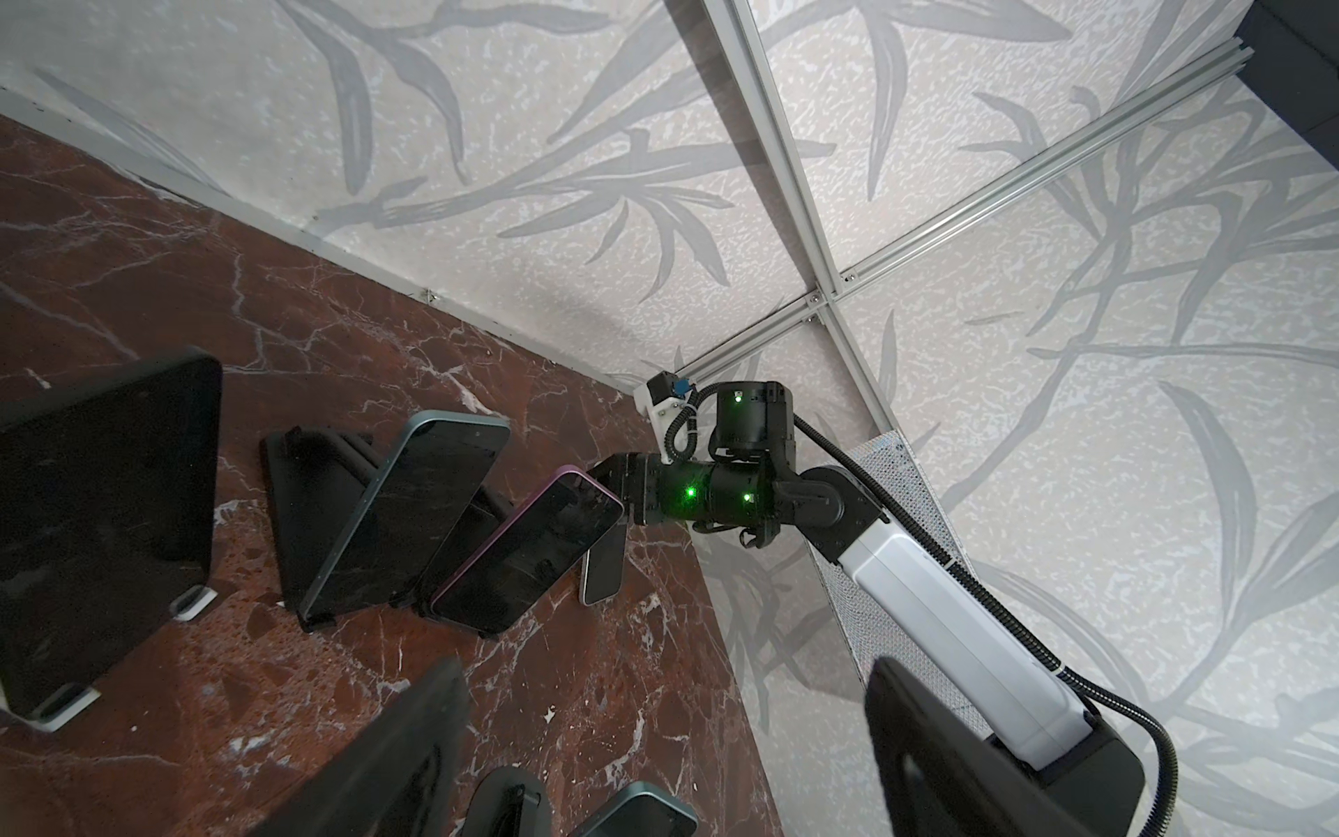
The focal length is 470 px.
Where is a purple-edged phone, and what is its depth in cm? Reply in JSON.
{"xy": [569, 513], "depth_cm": 35.1}
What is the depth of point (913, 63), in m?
0.50
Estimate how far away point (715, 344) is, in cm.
89.1
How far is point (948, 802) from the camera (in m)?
0.07
